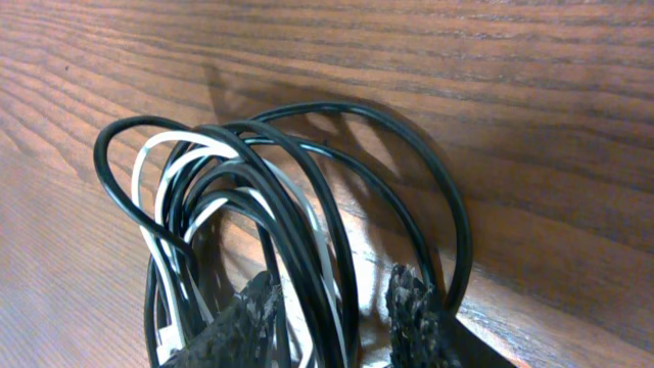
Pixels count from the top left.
(1) Which is the more faraway one, point [131, 352] or point [405, 131]?
Solution: point [131, 352]
(2) Which is the more faraway one, point [85, 340] or point [615, 189]?
Solution: point [85, 340]
(3) Which is the more faraway one, point [589, 260] or point [196, 131]?
Solution: point [196, 131]
(4) depth of point [215, 145]
Solution: roughly 118 millimeters
